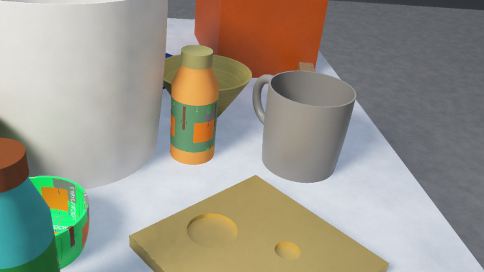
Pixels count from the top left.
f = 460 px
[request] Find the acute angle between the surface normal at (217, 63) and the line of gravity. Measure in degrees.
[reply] About 61 deg.
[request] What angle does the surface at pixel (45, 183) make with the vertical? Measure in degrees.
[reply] About 1 deg.
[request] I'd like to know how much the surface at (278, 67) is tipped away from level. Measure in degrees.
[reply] About 90 deg.
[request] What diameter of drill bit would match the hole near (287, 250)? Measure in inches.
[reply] About 0.8 inches.
